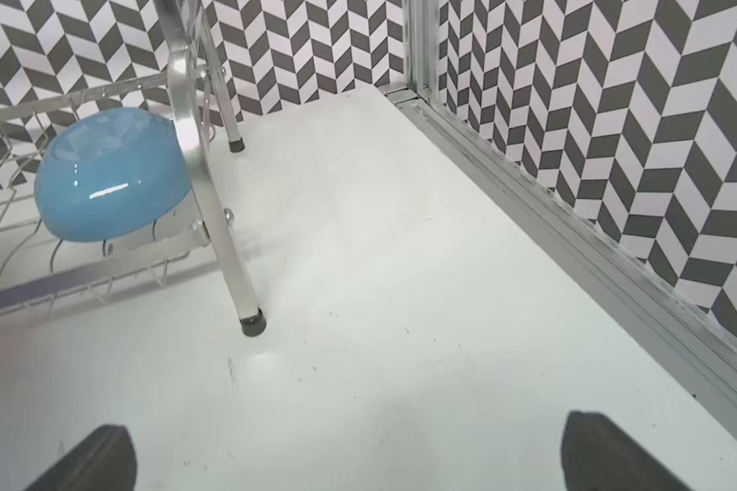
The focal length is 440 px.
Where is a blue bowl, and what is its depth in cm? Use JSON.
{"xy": [112, 179], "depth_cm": 28.8}
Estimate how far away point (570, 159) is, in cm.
39.7
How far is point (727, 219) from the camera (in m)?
0.28
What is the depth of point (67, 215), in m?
0.29
